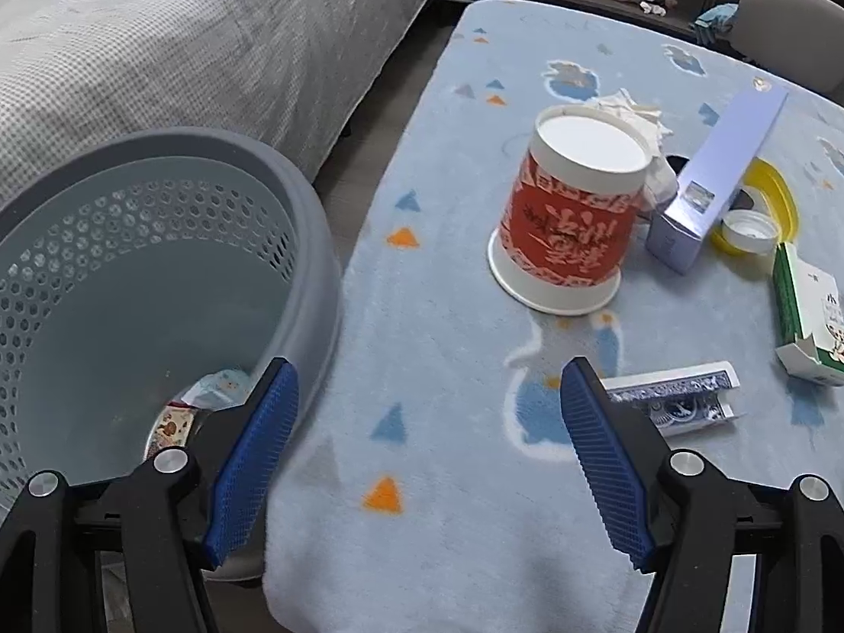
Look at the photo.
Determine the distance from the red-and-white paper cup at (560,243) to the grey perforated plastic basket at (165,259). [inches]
about 11.4 inches

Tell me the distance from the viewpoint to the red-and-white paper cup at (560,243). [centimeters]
about 19.7 centimeters

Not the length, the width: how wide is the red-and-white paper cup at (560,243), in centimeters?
about 5.6 centimeters

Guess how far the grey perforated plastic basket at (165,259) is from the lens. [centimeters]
about 32.5 centimeters

